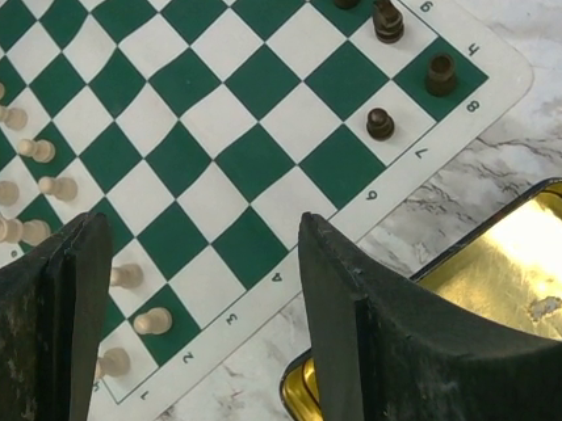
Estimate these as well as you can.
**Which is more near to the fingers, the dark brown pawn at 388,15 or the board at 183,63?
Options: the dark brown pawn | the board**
the dark brown pawn

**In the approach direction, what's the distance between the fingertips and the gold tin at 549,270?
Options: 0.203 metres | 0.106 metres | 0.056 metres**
0.056 metres

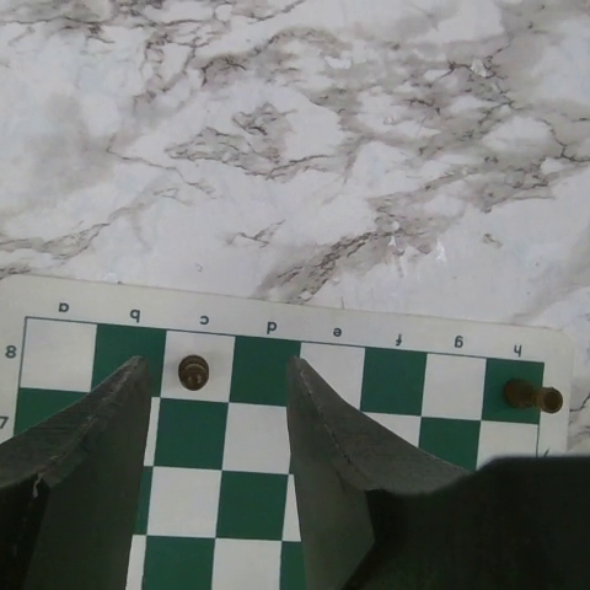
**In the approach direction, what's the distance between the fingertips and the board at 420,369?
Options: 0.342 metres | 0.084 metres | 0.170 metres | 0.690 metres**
0.084 metres

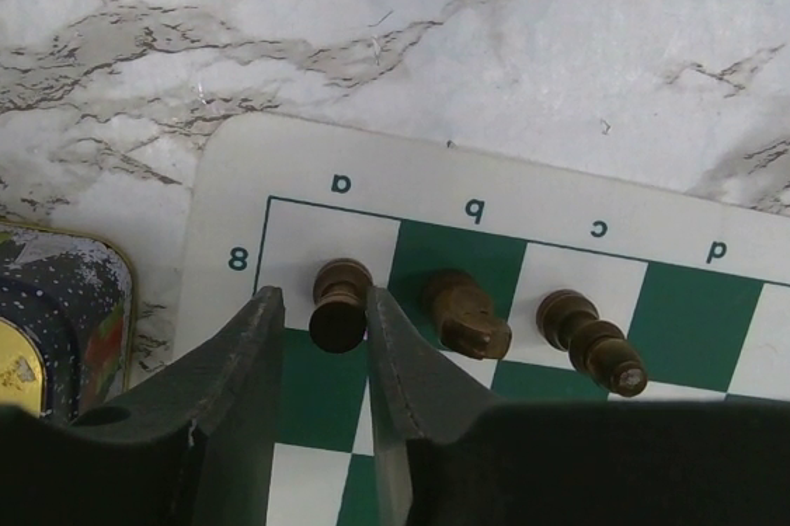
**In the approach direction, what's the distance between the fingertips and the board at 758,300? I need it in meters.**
0.016 metres

